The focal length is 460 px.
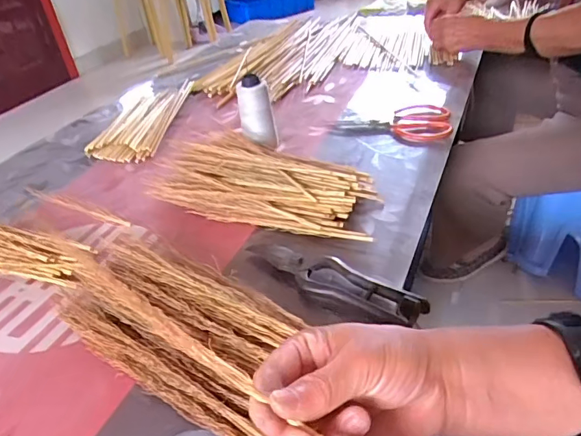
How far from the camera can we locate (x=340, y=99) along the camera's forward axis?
33.05 inches

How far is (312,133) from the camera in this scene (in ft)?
2.403

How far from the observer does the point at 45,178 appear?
0.703 metres

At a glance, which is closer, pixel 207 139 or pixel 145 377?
pixel 145 377

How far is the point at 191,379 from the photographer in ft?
1.159

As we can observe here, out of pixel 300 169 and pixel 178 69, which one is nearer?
pixel 300 169

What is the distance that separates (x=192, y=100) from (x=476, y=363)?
780 millimetres

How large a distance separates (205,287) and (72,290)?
0.472ft

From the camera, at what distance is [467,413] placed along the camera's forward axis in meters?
0.256

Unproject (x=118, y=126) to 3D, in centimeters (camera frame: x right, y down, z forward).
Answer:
(-30.9, -16.5, 83.0)

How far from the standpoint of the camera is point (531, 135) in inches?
34.15

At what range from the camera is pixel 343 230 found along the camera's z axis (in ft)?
1.620

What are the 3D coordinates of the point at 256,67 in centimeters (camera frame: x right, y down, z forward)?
(-7.5, -33.1, 101.1)

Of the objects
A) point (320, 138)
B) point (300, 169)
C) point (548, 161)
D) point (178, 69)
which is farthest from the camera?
point (178, 69)

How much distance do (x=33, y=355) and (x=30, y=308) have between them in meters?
0.068

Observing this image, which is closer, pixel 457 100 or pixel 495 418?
pixel 495 418

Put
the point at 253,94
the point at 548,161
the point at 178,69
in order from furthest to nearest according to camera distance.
the point at 178,69, the point at 548,161, the point at 253,94

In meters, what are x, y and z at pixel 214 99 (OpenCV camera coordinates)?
(-0.148, -0.230, 0.897)

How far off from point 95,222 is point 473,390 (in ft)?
1.571

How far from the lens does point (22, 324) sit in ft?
1.464

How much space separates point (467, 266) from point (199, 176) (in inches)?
29.80

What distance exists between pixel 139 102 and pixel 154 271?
58.1 centimetres

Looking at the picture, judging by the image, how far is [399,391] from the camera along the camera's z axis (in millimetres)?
236
